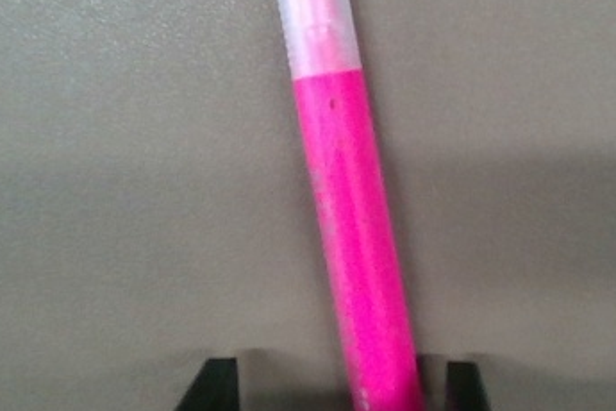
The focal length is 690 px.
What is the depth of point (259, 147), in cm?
16.0
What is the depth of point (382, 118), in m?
0.158
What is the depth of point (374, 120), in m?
0.158
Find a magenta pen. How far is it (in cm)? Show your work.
Location: (329, 88)
Opposite edges: (317, 211), (384, 199)
Size in the image = √((384 - 317)² + (211 - 199)²) = 68 px
Actual size ≈ 1.5 cm
Depth = focal length × actual size / size in the image = 690 × 1.5 / 68 = 15.2 cm
